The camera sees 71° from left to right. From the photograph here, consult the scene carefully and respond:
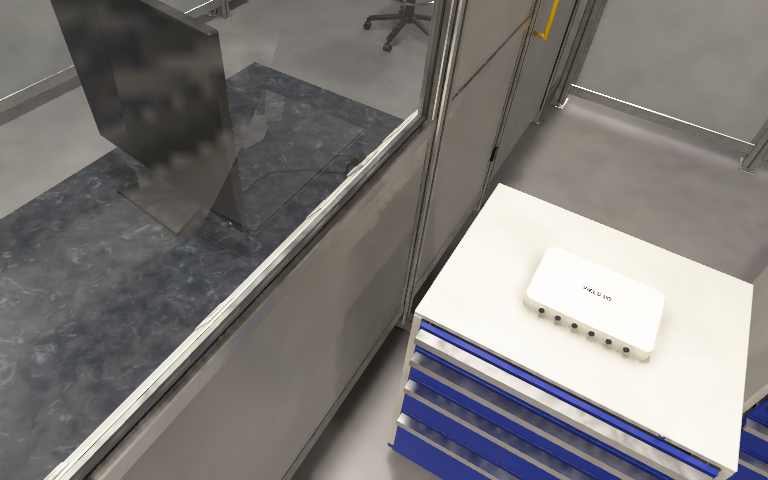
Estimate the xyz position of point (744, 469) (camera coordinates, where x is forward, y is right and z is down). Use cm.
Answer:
(173.3, 117.0, 74.5)

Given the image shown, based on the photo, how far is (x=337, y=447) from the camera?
1900 millimetres

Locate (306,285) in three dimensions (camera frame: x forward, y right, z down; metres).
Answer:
(1.194, -0.173, 0.102)

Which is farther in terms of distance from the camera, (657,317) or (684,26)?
(684,26)

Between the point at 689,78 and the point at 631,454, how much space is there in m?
2.760

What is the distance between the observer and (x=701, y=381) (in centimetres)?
118.7

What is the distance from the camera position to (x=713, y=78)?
10.042 feet

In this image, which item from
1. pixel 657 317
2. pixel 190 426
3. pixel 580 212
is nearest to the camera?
pixel 190 426

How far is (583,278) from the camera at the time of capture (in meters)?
1.309

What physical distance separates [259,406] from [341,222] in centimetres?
47.1

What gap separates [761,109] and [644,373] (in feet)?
8.646

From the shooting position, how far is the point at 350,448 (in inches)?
74.84

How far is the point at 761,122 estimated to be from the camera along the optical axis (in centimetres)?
307.7

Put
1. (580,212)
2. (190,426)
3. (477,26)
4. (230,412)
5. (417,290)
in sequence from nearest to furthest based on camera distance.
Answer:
(190,426) < (230,412) < (477,26) < (417,290) < (580,212)

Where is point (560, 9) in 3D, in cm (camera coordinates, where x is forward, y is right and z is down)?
(257.2, 85.0, -111.0)

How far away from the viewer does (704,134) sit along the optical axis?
3.266 m

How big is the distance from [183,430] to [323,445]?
1.023 m

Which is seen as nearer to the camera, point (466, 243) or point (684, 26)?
point (466, 243)

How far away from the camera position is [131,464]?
845mm

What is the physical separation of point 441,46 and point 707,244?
7.085 ft

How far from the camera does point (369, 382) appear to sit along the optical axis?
82.03 inches

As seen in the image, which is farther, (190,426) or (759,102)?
(759,102)

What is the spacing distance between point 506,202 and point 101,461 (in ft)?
3.825
